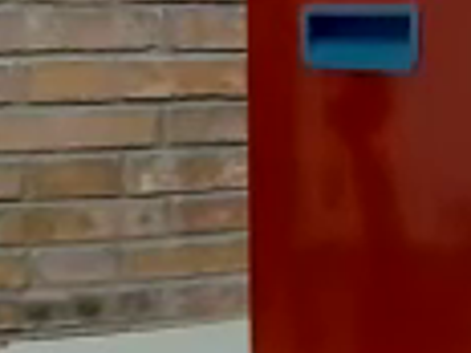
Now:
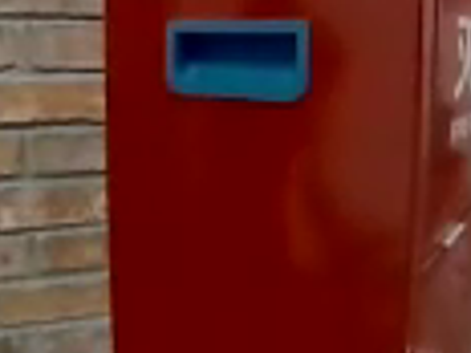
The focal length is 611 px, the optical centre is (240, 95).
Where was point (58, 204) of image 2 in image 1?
[192, 171]
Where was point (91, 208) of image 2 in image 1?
[223, 175]
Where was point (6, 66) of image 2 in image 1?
[146, 47]
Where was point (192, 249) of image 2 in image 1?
[322, 197]
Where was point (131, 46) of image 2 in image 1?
[271, 27]
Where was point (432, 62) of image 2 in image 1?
out of view
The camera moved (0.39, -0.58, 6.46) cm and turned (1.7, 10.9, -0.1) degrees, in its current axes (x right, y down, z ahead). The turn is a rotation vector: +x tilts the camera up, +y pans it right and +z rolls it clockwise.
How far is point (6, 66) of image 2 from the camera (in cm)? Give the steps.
Same point in image 1: (146, 47)
Lens distortion: too large to triangulate
Estimated depth ≈ 63.8 cm
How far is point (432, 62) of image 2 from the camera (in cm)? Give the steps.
Same point in image 1: out of view, so can't triangulate
Estimated depth ≈ 25.6 cm
